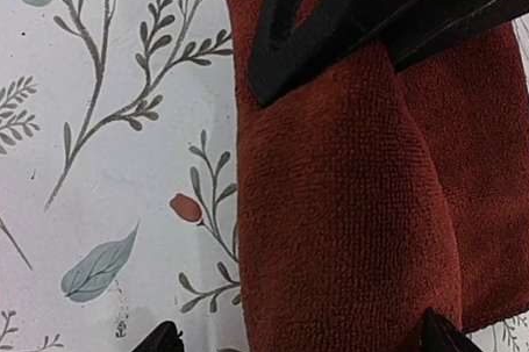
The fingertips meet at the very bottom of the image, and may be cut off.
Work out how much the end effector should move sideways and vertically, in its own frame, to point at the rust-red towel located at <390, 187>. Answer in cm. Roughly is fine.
2 centimetres to the right / 4 centimetres up
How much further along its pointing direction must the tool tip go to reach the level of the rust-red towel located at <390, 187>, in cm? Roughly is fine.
1 centimetre
